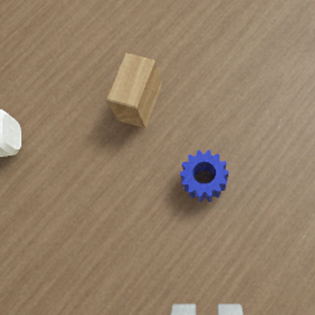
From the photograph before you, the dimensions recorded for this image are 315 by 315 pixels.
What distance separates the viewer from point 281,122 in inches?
7.82

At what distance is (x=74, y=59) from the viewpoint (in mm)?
236

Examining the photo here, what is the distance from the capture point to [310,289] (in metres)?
0.165

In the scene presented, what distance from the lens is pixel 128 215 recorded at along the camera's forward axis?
195mm

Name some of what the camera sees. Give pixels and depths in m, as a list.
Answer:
- block [134,91]: 0.189 m
- gear [203,166]: 0.189 m

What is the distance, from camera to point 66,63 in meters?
0.236

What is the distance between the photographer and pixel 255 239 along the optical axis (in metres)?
0.179

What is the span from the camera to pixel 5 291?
192mm
